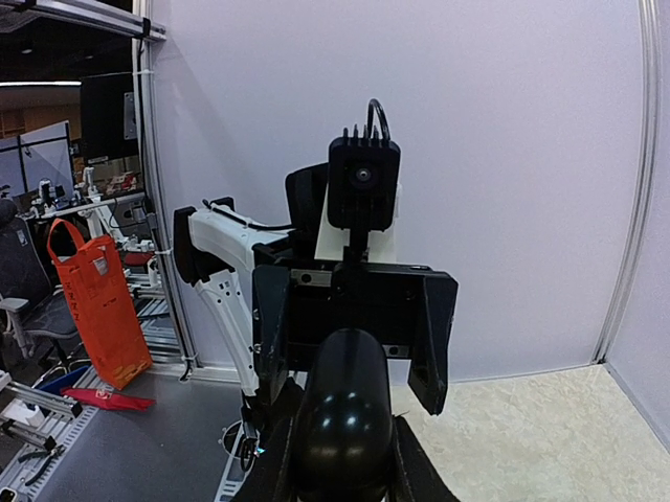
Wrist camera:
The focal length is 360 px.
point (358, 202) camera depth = 0.183m.
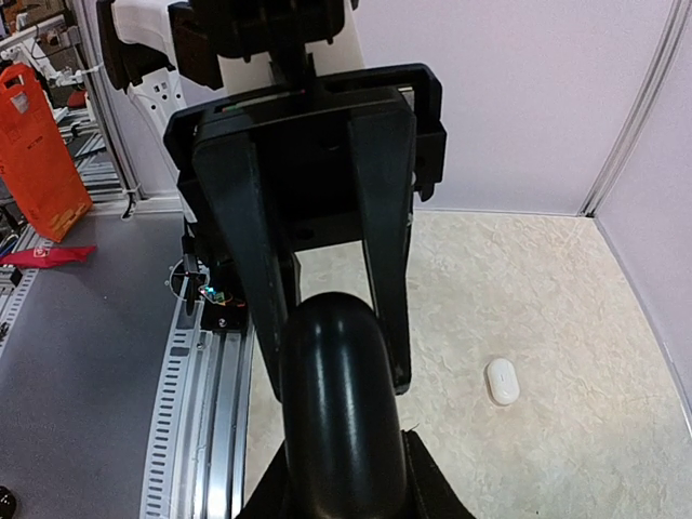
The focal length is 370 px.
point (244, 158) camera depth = 0.100m.
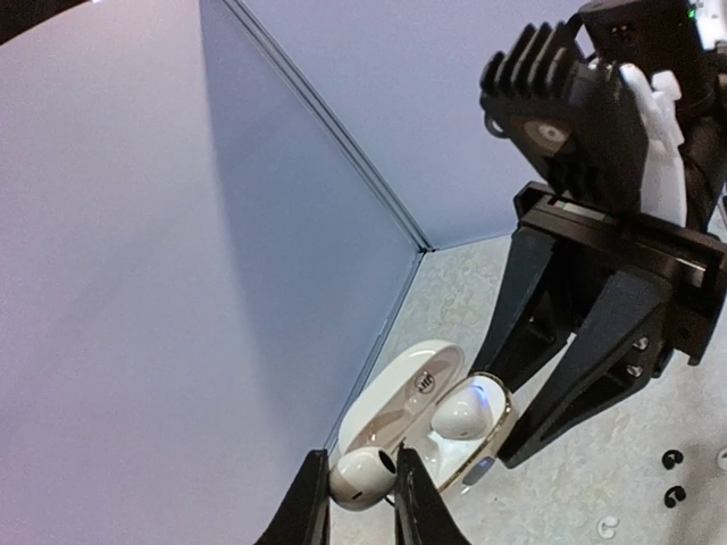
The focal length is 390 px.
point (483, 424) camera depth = 0.108m.
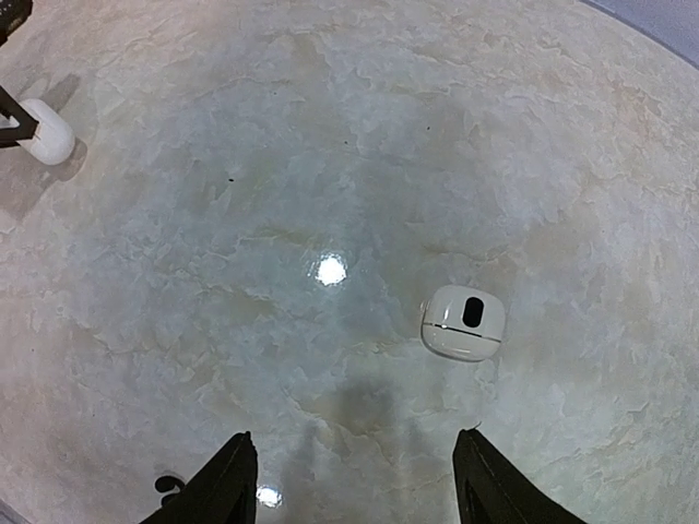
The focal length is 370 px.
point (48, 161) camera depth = 0.238m.
